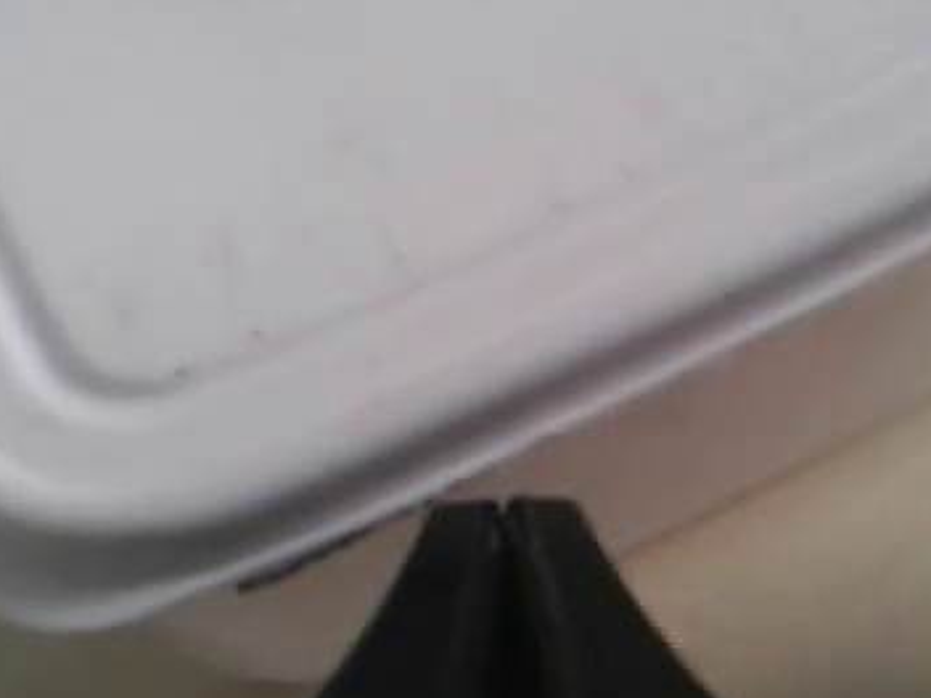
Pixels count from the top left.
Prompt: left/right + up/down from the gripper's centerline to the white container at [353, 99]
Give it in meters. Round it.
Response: 0.01 m left and 0.04 m up, then it's aligned.

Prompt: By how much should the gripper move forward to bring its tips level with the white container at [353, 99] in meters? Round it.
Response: Roughly 0.02 m.

